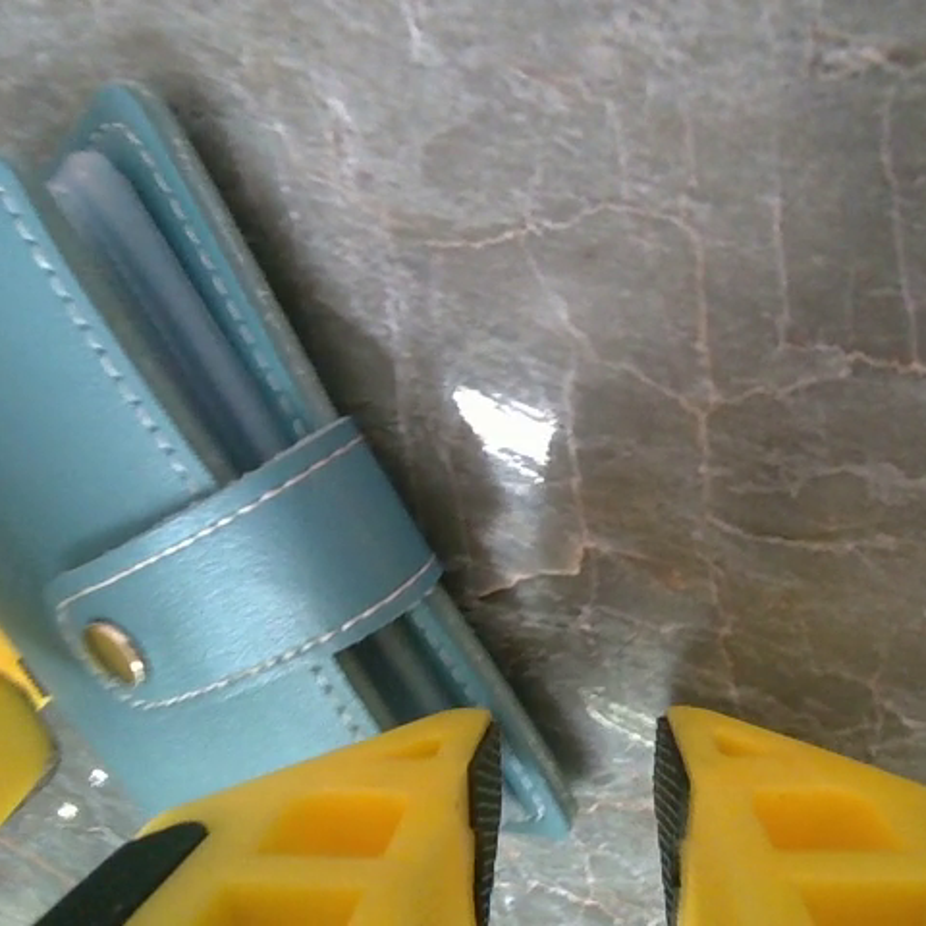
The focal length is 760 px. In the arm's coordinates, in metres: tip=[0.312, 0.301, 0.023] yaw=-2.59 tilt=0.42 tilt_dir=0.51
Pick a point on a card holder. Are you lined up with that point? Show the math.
Card holder: at (191, 544)
Going straight down, the gripper lands at: (592, 714)
Error right in the image ≈ -0.038 m
Error up in the image ≈ 0.029 m
Image right, in the arm's axes = (cos(yaw), sin(yaw)) = (cos(-2.59), sin(-2.59)) = (-0.852, -0.524)
Image up, in the arm's axes = (-sin(yaw), cos(yaw)) = (0.524, -0.852)
Move = error right * image right + error up * image up = -0.038 * (-0.852, -0.524) + 0.029 * (0.524, -0.852) = (0.048, -0.005) m
Goal = tip + move = (0.312, 0.301) + (0.048, -0.005) = (0.360, 0.296) m
Length of the move = sqrt(0.048^2 + (-0.005)^2) = 0.048 m
Lined up (within 0.02 m)? 0.048 >= 0.02, so no
